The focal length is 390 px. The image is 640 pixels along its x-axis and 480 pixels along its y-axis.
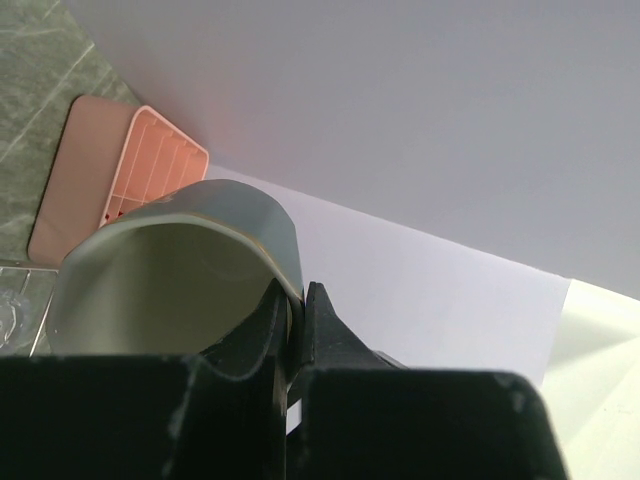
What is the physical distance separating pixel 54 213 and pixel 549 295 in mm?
895

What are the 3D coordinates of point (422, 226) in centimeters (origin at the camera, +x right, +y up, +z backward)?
(21.1, 3.2, -79.4)

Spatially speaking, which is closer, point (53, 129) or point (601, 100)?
point (601, 100)

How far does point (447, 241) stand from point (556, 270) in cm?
23.1

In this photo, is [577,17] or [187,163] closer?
[577,17]

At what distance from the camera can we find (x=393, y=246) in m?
0.819

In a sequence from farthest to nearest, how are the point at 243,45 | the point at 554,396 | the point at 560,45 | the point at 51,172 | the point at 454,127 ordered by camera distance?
the point at 554,396
the point at 51,172
the point at 454,127
the point at 243,45
the point at 560,45

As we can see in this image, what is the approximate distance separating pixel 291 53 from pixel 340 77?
0.178 feet

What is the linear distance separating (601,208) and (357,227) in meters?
0.431

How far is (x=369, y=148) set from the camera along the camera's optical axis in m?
0.532

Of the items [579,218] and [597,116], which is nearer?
[597,116]

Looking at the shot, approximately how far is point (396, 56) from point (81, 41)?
0.367 meters

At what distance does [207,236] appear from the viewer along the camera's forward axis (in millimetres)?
186

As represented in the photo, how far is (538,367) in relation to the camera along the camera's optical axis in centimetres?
80.8

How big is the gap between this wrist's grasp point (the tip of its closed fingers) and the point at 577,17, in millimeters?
266

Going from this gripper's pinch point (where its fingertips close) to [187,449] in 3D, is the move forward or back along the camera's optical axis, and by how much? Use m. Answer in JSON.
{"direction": "back", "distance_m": 0.114}

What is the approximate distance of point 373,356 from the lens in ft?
0.260

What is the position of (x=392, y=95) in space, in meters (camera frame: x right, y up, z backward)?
(0.076, 0.151, -0.401)

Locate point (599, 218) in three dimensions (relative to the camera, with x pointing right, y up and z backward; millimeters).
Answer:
(378, 32, -521)

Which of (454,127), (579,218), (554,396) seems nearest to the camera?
(454,127)

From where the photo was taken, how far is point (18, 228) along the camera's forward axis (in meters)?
0.444

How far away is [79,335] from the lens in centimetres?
13.3

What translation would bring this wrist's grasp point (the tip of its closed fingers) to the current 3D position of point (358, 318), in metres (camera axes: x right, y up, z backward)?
(0.087, -0.137, -0.649)

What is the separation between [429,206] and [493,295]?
0.289 m

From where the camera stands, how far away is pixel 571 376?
868mm

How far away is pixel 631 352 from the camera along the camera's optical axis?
873 millimetres

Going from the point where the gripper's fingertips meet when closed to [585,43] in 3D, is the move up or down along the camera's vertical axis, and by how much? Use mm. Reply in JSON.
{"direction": "up", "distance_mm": 158}
